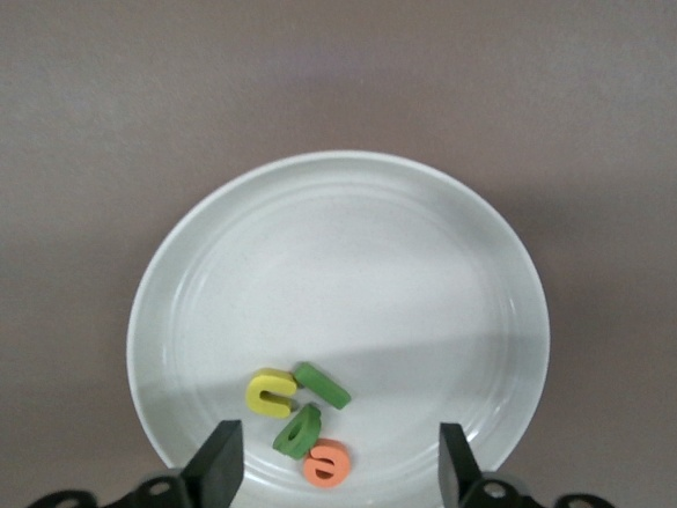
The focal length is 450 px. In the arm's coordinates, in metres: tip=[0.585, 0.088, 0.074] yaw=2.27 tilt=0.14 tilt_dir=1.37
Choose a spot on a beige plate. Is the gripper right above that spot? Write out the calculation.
Beige plate: pixel (348, 232)
Spot straight below the gripper: (339, 363)
Offset right in the image ≈ 0.007 m
Offset up in the image ≈ 0.069 m
Image right, in the arm's axes = (cos(yaw), sin(yaw)) = (cos(2.27), sin(2.27)) = (-0.644, 0.765)
Image up, in the arm's axes = (-sin(yaw), cos(yaw)) = (-0.765, -0.644)
Move = offset right · image right + offset up · image up = 0.007 · (-0.644, 0.765) + 0.069 · (-0.765, -0.644) = (-0.057, -0.039) m
Goal = tip + move = (0.585, 0.088) + (-0.057, -0.039) = (0.528, 0.049) m
Length of the move = √((-0.057)² + (-0.039)²) = 0.069 m
Lined up (within 0.02 m)? 0.069 ≥ 0.02, so no
